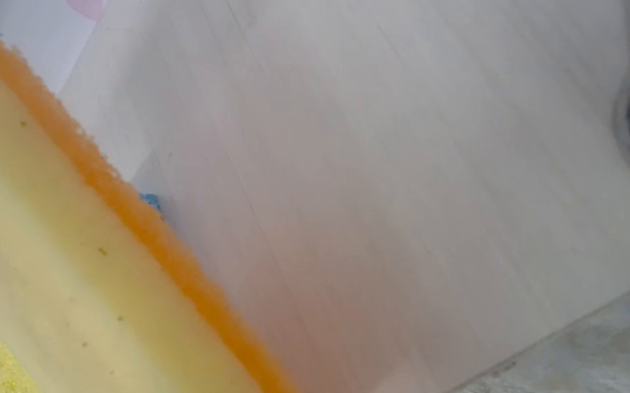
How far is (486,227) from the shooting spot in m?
0.11

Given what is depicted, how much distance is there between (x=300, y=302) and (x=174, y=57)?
0.10 m

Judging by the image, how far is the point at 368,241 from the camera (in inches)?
5.15

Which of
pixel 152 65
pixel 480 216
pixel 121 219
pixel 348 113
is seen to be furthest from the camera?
pixel 152 65

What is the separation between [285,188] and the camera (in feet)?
0.50

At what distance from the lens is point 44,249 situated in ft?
0.28

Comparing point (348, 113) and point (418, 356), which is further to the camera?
point (348, 113)

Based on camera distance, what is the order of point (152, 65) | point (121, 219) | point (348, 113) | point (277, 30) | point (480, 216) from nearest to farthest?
point (121, 219), point (480, 216), point (348, 113), point (277, 30), point (152, 65)

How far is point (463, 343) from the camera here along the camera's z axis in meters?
0.11

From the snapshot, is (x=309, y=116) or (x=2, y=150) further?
(x=309, y=116)

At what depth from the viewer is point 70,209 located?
0.277ft

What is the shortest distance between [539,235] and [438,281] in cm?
2.5

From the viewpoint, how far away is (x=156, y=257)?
0.272ft

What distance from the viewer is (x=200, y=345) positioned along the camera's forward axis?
0.08 metres

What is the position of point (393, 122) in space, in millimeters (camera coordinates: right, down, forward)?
(20, -17, 131)

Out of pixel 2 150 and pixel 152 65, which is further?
pixel 152 65

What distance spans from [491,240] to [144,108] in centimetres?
14.6

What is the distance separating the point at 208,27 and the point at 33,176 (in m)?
0.11

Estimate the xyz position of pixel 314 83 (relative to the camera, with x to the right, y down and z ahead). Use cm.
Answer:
(-0.1, -3.0, 14.9)

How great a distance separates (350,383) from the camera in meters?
0.13

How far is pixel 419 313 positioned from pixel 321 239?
35 mm

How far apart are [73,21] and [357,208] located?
0.34 m

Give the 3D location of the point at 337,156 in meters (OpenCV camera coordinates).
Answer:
(0.006, -0.010, 0.141)
